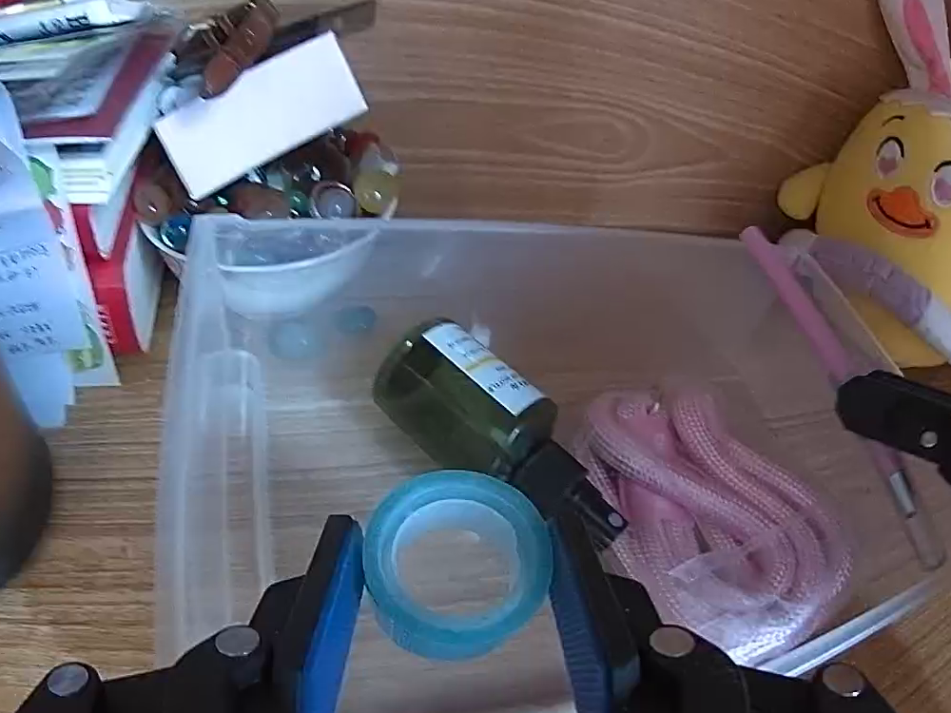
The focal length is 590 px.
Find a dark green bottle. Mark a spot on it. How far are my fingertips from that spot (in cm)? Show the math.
Where the fingertips would meet: pixel (455, 536), depth ~ 13.1 cm
Dark green bottle: pixel (475, 415), depth ~ 18.0 cm
Forward = object depth - fingertip depth = 18.0 - 13.1 = 4.9 cm
Right of the fingertips ~ 0.6 cm
Down from the fingertips ~ -2.5 cm
Distance = sqrt(forward**2 + right**2 + down**2) = sqrt(4.9**2 + 0.6**2 + (-2.5)**2) = 5.5 cm
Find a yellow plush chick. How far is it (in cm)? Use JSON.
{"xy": [924, 188], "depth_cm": 24.0}
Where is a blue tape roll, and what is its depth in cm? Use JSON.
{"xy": [486, 506], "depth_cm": 12.3}
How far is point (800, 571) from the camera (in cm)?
14.8
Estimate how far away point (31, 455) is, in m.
0.154
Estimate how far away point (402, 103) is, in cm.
26.3
